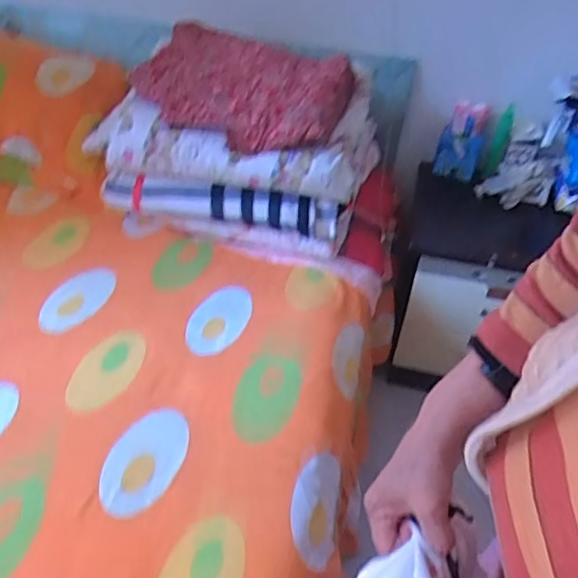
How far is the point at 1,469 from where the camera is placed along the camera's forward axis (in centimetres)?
89.0

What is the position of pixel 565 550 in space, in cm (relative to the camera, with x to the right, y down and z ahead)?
(12.5, 11.8, 26.3)

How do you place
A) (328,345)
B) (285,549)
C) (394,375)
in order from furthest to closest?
(394,375) > (328,345) > (285,549)

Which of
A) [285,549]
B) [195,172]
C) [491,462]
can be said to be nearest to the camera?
[491,462]

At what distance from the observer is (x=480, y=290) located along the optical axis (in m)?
1.488

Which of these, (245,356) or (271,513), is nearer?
(271,513)

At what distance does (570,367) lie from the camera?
261 mm

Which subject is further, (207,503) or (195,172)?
(195,172)

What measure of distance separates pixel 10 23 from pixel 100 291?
1015 millimetres

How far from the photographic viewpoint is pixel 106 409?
99.6 cm

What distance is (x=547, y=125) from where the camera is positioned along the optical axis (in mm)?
1579

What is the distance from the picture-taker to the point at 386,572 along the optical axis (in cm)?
47.1

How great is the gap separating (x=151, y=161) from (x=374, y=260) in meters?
0.602

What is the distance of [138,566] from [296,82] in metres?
0.989

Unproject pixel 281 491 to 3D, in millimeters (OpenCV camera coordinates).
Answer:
(-13, 327, 936)

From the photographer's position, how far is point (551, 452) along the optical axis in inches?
11.04

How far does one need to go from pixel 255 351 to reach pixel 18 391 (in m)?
0.445

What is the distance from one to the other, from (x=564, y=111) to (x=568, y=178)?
0.589 feet

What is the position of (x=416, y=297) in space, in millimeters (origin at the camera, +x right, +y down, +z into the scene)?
(345, 23, 1566)

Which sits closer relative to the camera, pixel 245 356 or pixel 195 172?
pixel 245 356

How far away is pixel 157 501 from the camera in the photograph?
2.916 ft

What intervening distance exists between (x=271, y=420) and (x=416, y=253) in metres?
0.667

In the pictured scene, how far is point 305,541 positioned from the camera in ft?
2.893
